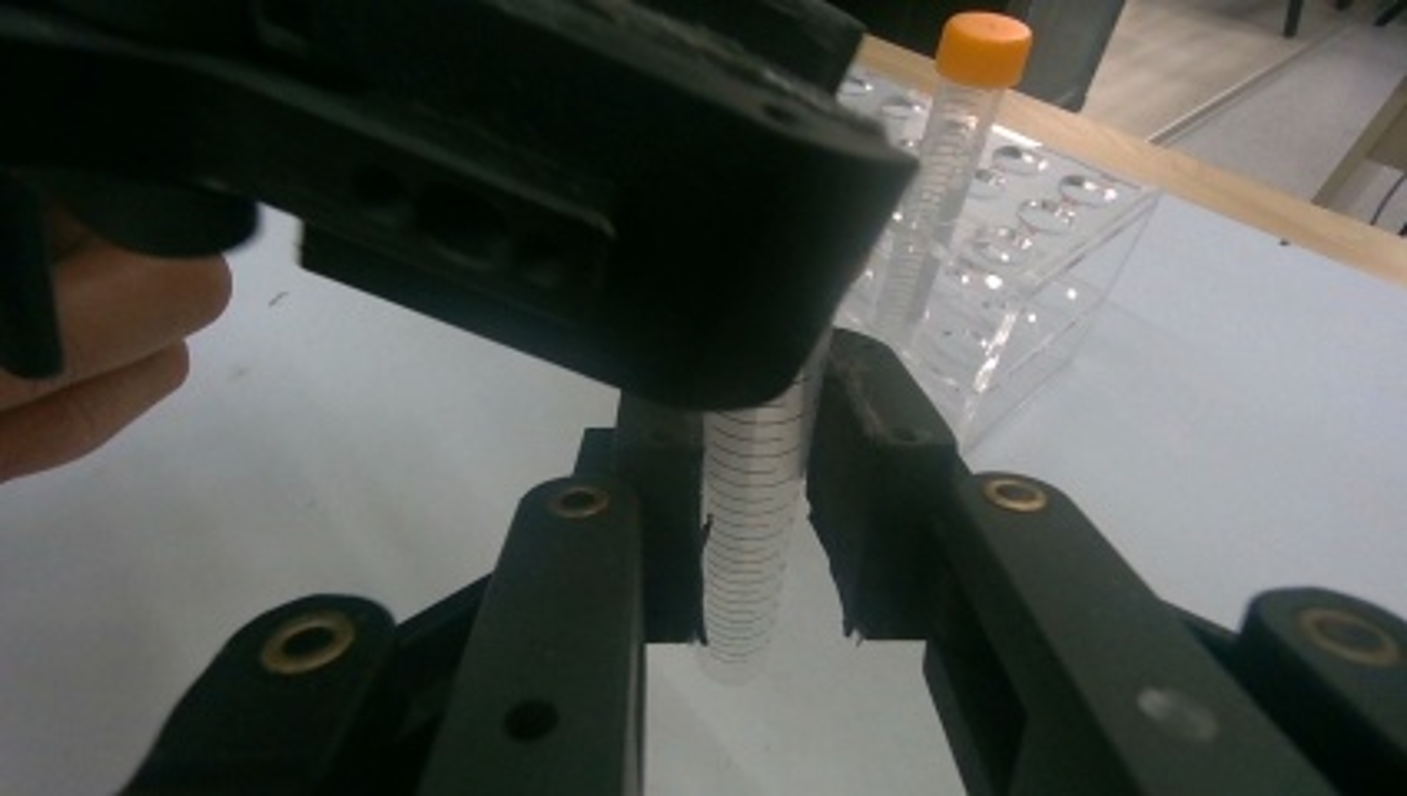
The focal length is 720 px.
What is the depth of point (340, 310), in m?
0.275
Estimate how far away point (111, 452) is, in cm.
22.3
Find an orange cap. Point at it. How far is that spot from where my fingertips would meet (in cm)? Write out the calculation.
Where the fingertips would meet: at (759, 439), depth ≈ 11.2 cm
Orange cap: at (983, 44), depth ≈ 16.9 cm
Ahead = object depth - fingertip depth = 16.9 - 11.2 = 5.7 cm
Right of the fingertips ≈ 5.7 cm
Down from the fingertips ≈ -9.0 cm
Total distance = √(ahead² + right² + down²) = √(5.7² + 5.7² + (-9.0)²) = 12.1 cm
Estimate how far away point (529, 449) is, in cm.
23.2
